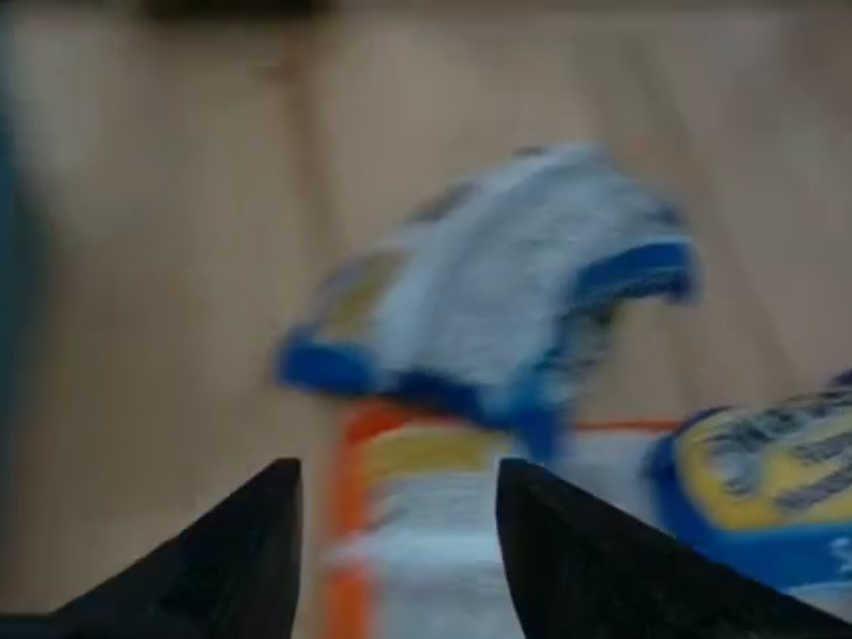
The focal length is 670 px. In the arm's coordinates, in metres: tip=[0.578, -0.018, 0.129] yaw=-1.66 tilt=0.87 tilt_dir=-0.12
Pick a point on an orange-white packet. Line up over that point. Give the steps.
Orange-white packet: pixel (412, 619)
Going straight down, the gripper lands at: (377, 610)
Error right in the image ≈ 0.010 m
Error up in the image ≈ -0.002 m
Image right, in the arm's axes = (cos(yaw), sin(yaw)) = (cos(-1.66), sin(-1.66)) = (-0.089, -0.996)
Image up, in the arm's axes = (-sin(yaw), cos(yaw)) = (0.996, -0.089)
Move = error right × image right + error up × image up = 0.010 × (-0.089, -0.996) + (-0.002) × (0.996, -0.089) = (-0.003, -0.010) m
New position = tip + move = (0.578, -0.018) + (-0.003, -0.010) = (0.575, -0.028) m
Distance to move = √((-0.003)² + (-0.010)²) = 0.010 m
Lined up to begin with (within 0.02 m)? 0.010 < 0.02, so yes
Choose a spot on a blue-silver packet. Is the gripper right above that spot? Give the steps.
Blue-silver packet: pixel (513, 290)
Going straight down, the gripper lands at: (377, 610)
Error right in the image ≈ 0.040 m
Error up in the image ≈ 0.085 m
Image right, in the arm's axes = (cos(yaw), sin(yaw)) = (cos(-1.66), sin(-1.66)) = (-0.089, -0.996)
Image up, in the arm's axes = (-sin(yaw), cos(yaw)) = (0.996, -0.089)
Move = error right × image right + error up × image up = 0.040 × (-0.089, -0.996) + 0.085 × (0.996, -0.089) = (0.081, -0.047) m
New position = tip + move = (0.578, -0.018) + (0.081, -0.047) = (0.659, -0.065) m
Distance to move = √(0.081² + (-0.047)²) = 0.094 m
Lined up (within 0.02 m)? 0.094 ≥ 0.02, so no
